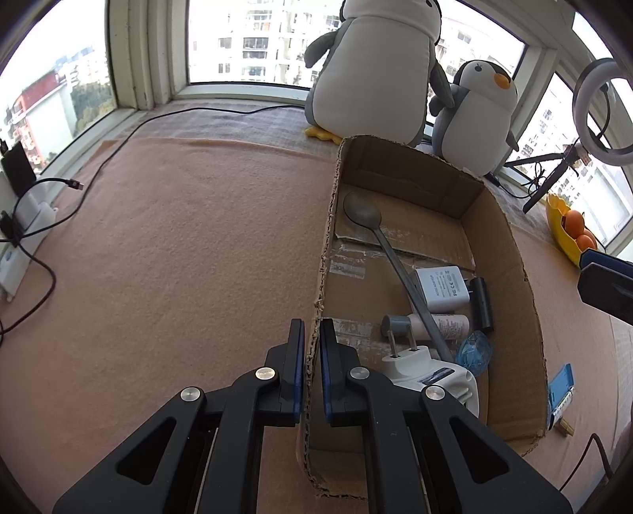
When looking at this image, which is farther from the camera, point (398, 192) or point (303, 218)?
point (398, 192)

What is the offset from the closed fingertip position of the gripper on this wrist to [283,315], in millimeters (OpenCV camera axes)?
(-20, 1, 36)

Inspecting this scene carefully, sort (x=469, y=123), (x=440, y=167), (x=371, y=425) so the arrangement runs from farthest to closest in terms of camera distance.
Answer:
(x=469, y=123) > (x=440, y=167) > (x=371, y=425)

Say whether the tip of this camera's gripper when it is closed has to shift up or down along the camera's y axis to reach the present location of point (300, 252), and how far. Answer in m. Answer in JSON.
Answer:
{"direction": "up", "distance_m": 0.044}

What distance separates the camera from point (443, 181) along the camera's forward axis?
0.223 m

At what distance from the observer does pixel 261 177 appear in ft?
0.796

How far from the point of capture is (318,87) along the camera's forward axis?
267mm

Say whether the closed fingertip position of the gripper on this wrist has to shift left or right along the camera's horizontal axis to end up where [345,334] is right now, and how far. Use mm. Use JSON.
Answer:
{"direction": "right", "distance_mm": 23}

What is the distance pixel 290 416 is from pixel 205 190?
0.730 feet

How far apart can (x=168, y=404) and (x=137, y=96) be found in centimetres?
53.4

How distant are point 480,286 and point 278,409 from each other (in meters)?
0.207

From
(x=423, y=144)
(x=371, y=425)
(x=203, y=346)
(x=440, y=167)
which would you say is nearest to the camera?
(x=371, y=425)

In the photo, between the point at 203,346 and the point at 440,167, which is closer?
the point at 203,346

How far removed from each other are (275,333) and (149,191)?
0.203 metres

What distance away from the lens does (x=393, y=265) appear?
0.182 metres

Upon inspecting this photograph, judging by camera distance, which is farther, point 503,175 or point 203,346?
point 503,175

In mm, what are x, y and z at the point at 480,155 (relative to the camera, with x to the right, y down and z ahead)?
(269, -174, 295)

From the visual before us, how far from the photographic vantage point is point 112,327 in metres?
0.134

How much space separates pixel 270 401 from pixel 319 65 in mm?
379

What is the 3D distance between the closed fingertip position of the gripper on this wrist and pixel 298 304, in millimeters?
43

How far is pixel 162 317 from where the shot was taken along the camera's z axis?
14.9cm

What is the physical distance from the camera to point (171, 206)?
0.204 meters

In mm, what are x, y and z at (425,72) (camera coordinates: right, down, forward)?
(148, -250, 220)

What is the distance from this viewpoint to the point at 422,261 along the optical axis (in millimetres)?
205

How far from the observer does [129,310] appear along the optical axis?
0.145 meters

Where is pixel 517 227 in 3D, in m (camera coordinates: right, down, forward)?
(0.340, -0.060, 0.294)

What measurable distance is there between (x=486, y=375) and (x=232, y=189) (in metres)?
0.293
